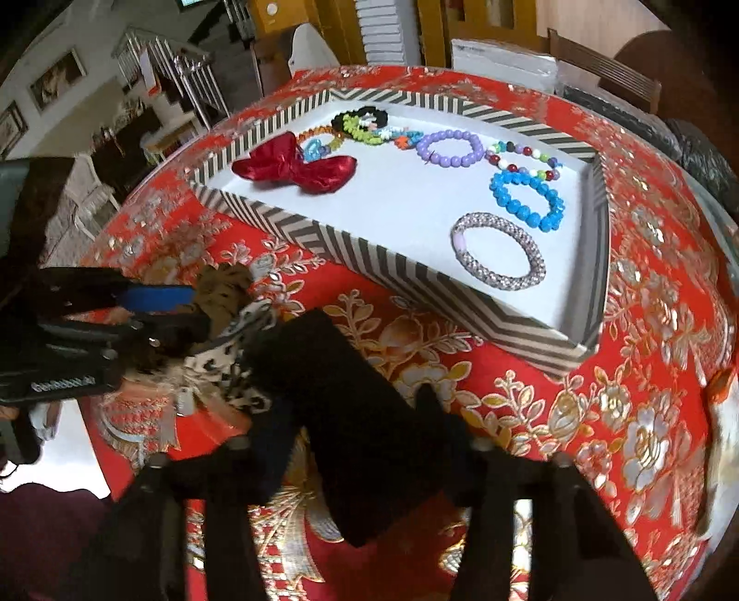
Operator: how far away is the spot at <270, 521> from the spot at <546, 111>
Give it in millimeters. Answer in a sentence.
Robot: Measured point to point, the spot at <546, 111> and the spot at <270, 521> are 555 mm apart.
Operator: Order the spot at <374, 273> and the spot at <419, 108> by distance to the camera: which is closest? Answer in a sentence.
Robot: Out of the spot at <374, 273> and the spot at <419, 108>, closest to the camera is the spot at <374, 273>.
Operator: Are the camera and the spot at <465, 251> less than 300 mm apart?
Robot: yep
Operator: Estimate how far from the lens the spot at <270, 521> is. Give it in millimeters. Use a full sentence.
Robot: The camera's distance to the spot at <270, 521> comes out to 106 mm.
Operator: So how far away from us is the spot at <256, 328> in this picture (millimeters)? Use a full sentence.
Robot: The camera's distance to the spot at <256, 328> comes out to 133 mm.
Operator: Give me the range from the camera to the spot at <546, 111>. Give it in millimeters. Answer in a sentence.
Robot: From where the picture was taken, the spot at <546, 111> is about 271 mm away.
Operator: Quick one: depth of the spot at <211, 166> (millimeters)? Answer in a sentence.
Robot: The spot at <211, 166> has a depth from the camera of 229 mm.
